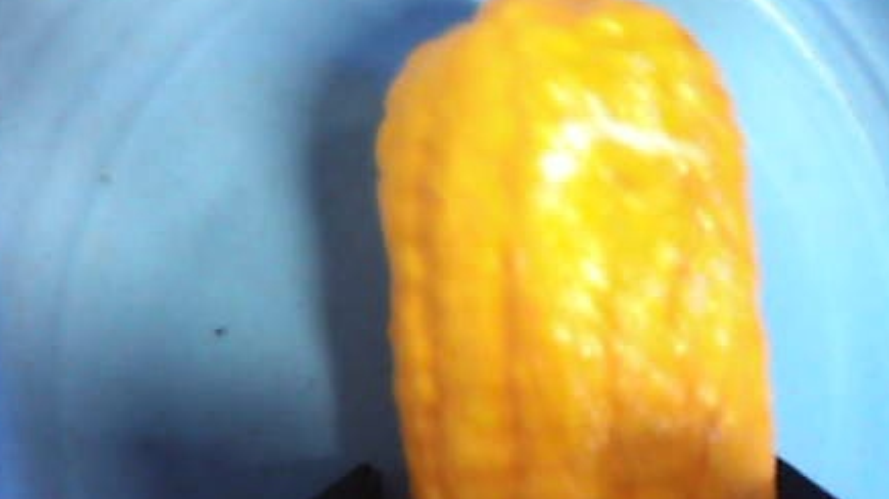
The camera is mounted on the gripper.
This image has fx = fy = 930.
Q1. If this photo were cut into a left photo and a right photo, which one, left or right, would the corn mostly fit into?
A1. Right

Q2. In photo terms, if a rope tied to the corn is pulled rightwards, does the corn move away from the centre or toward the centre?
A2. Away from the centre

